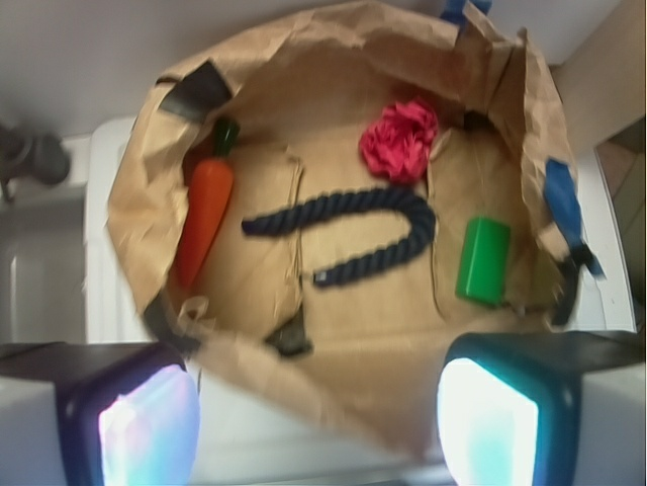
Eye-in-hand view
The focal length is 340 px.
Prompt: Estimate the distance that separates the crumpled brown paper bag near [334, 61] and the carrot near [205, 215].
Response: Approximately 14 centimetres.

Prompt: Does the crumpled brown paper bag near [334, 61] appear deeper in the image than the spot at pixel [55, 264]? Return a boolean.
Response: false

Prompt: how far is the red cloth ball near [399, 140] from the green block near [483, 260] in real life
Response: Estimated: 11 centimetres.

